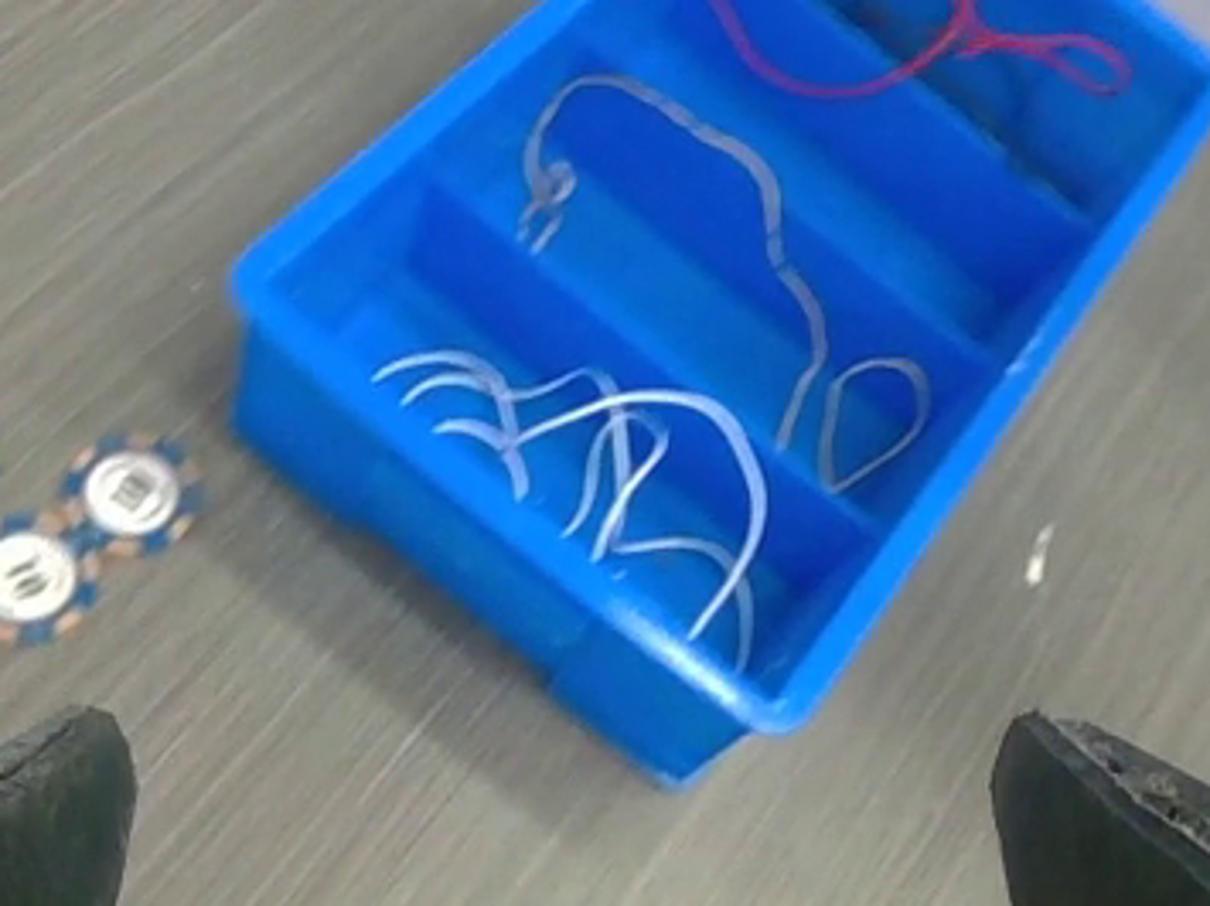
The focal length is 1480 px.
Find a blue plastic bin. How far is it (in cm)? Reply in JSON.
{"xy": [979, 182], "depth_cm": 54.9}
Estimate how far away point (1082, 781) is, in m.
0.125
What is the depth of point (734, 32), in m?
0.565
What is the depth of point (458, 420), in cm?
49.4
